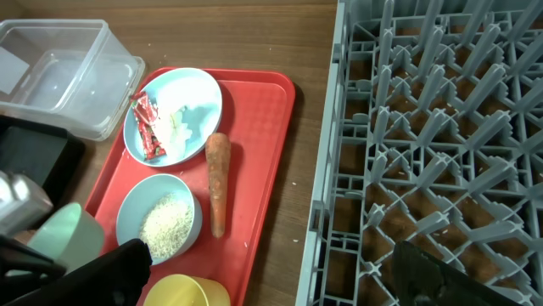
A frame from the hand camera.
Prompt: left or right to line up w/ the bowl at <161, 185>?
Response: left

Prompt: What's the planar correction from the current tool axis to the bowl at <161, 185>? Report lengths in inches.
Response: 6.1 in left, then 5.3 in down

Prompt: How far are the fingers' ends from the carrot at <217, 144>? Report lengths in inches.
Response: 12.1 in

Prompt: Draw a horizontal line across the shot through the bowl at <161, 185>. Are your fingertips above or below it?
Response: below

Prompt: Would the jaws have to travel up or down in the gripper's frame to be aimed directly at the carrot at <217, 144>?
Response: down

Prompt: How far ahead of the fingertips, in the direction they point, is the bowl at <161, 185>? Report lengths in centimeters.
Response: 26.2 cm

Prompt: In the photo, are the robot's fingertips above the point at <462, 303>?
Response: yes

